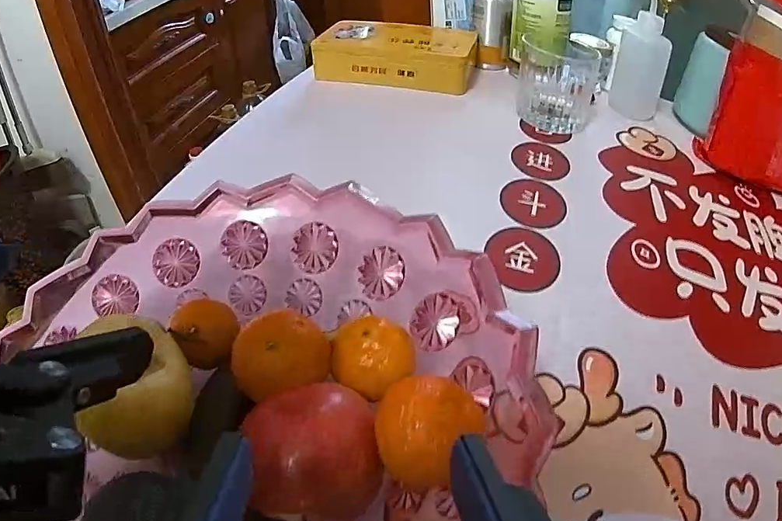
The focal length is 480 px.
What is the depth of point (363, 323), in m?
0.22
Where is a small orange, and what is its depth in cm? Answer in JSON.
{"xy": [424, 415], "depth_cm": 16.7}
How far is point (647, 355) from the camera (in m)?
0.26
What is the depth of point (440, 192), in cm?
36.4
